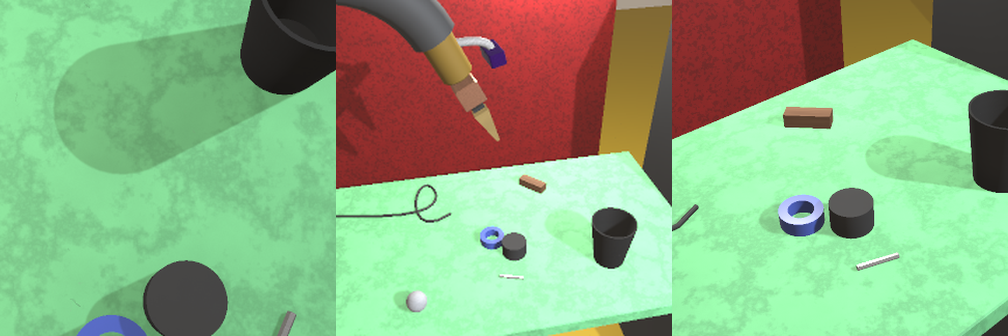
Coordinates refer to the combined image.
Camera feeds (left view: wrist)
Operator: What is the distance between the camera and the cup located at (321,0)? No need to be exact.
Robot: 44 centimeters
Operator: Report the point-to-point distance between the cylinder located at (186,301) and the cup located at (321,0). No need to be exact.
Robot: 24 centimeters
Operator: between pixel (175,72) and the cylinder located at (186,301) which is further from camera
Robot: pixel (175,72)
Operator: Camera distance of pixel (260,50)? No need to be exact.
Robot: 40 centimeters
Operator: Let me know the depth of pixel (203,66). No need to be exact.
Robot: 46 centimeters
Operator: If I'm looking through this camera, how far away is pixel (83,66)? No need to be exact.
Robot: 45 centimeters
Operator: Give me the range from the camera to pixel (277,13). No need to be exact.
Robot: 46 centimeters
